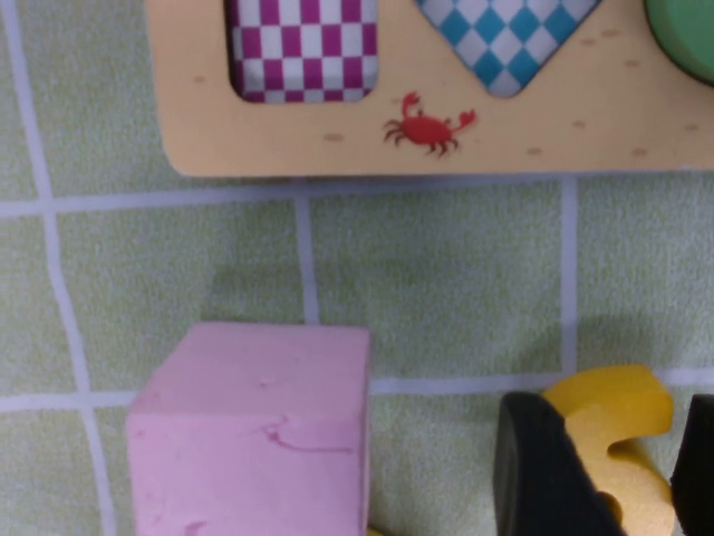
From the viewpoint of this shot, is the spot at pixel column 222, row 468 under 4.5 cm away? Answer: no
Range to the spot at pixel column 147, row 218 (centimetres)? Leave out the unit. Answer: 13
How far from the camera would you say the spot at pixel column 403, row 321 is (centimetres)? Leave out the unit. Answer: 13
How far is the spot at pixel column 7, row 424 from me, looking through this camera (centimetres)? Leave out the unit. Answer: 14
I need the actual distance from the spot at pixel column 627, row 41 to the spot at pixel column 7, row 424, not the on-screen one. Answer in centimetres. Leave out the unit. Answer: 14
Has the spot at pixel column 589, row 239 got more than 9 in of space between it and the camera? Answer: no
